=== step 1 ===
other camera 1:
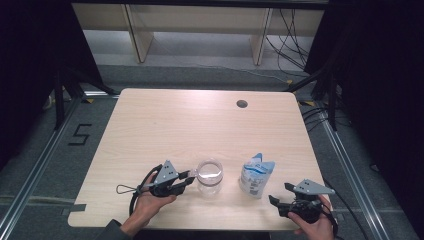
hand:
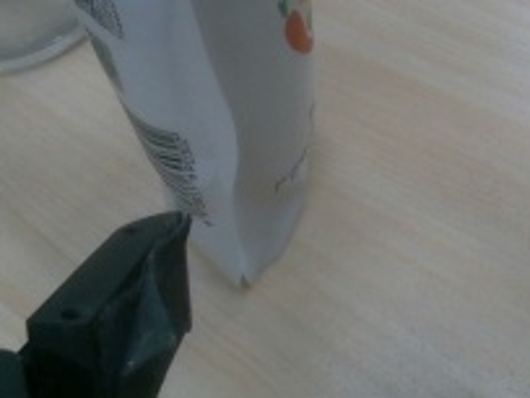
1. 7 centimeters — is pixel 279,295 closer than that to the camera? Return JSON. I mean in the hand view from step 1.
{"answer": false}
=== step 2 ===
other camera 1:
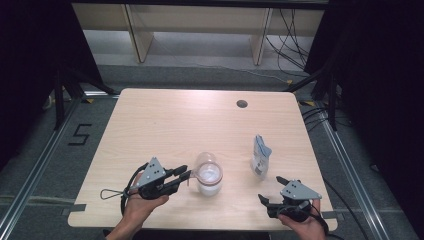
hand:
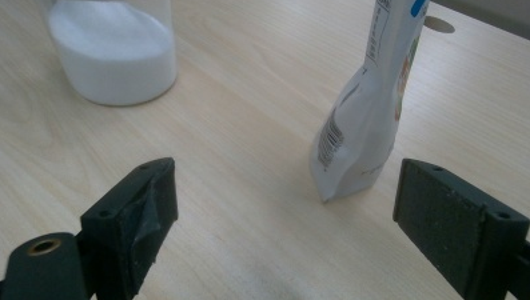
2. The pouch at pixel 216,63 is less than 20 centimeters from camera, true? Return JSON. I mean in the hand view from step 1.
{"answer": true}
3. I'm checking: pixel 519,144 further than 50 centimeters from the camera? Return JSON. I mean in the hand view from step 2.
{"answer": false}
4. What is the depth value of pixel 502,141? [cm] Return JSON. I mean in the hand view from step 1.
{"answer_cm": 17.2}
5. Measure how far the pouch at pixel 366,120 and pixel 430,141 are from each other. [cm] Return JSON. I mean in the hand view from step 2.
{"answer_cm": 12.4}
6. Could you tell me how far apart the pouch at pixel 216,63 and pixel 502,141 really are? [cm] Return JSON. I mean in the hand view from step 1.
{"answer_cm": 10.6}
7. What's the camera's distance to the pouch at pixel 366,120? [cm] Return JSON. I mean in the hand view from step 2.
{"answer_cm": 13.8}
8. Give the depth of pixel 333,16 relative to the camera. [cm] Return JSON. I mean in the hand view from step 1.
{"answer_cm": 22.1}
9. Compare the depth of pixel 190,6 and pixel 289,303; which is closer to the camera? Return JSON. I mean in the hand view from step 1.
{"answer": "pixel 190,6"}
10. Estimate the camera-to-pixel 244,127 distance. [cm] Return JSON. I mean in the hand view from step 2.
{"answer_cm": 21.1}
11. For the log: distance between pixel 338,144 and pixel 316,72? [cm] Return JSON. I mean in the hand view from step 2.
{"answer_cm": 13.3}
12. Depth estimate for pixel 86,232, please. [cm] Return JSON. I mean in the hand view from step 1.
{"answer_cm": 17.8}
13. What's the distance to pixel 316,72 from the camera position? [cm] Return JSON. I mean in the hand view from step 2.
{"answer_cm": 27.1}
